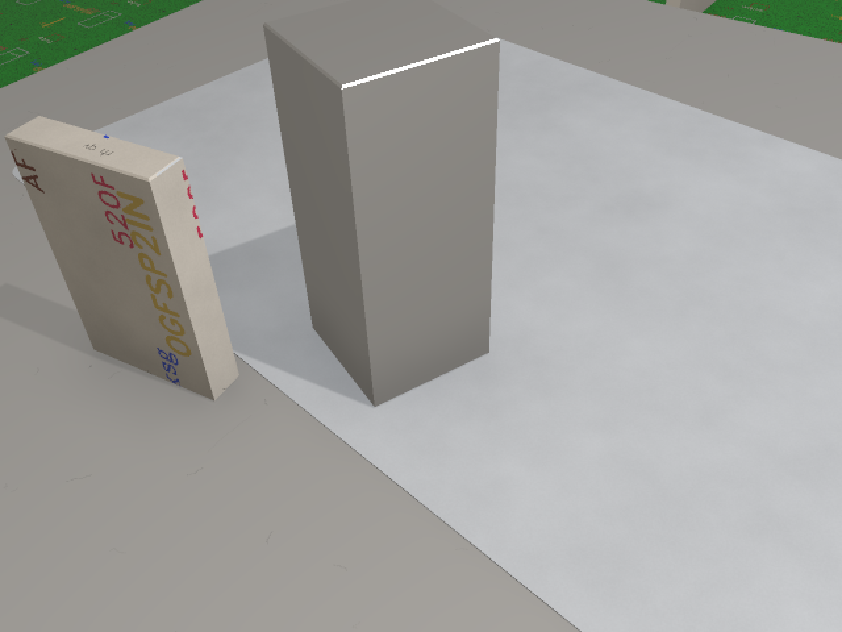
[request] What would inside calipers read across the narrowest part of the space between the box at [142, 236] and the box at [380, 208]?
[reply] About 43 millimeters
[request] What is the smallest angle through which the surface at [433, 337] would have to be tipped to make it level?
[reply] About 90°
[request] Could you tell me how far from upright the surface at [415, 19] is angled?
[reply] About 90°
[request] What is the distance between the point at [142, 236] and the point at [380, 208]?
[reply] About 94 millimeters
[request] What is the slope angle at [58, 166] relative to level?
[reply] About 90°
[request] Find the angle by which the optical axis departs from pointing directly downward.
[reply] About 48°
